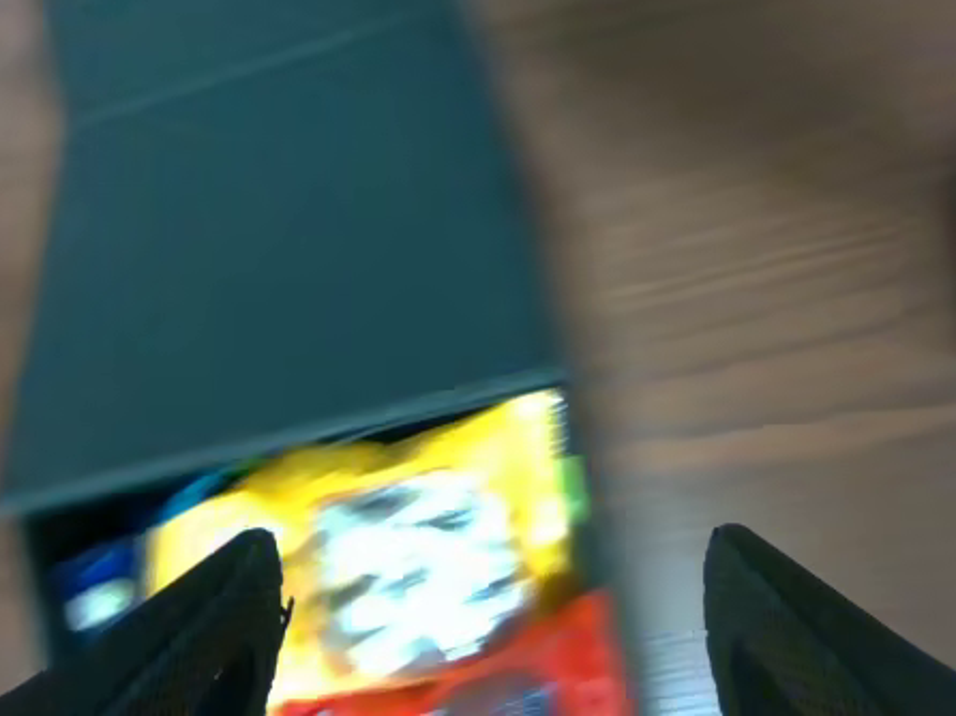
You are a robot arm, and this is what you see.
If each half of the frame held a separate inventory, which half's inventory, right or left, would contain the box near (290, 301)? Answer: left
Suppose the box near (290, 301) gets nudged to the left in the picture; would it end up more centred? Answer: no
